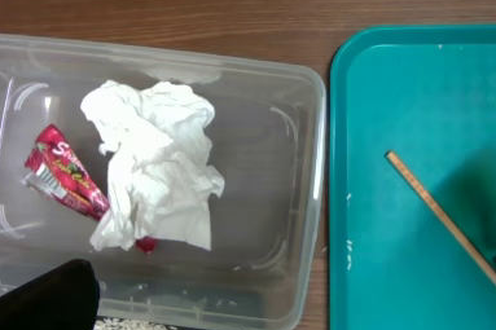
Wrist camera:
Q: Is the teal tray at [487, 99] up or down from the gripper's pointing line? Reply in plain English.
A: For pointing at the teal tray at [487, 99], the required vertical shift in the end effector's frame is down.
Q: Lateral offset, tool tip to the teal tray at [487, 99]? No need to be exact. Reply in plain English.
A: Roughly 17 cm to the right for the teal tray at [487, 99].
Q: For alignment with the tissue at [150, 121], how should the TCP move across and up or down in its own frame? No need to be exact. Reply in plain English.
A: In gripper coordinates, pointing the fingers straight at the tissue at [150, 121] calls for a shift of 12 cm to the left and 7 cm down.
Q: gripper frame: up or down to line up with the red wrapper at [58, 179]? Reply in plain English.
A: For pointing at the red wrapper at [58, 179], the required vertical shift in the end effector's frame is down.
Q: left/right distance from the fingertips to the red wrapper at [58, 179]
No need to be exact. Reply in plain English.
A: From here, 20 cm to the left.
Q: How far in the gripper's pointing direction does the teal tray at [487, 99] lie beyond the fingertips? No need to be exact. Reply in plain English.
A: 29 cm forward.
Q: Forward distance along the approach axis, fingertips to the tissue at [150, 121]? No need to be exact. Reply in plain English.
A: 25 cm from the fingertips.
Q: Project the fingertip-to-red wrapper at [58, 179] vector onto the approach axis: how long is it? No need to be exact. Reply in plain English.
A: 23 cm.
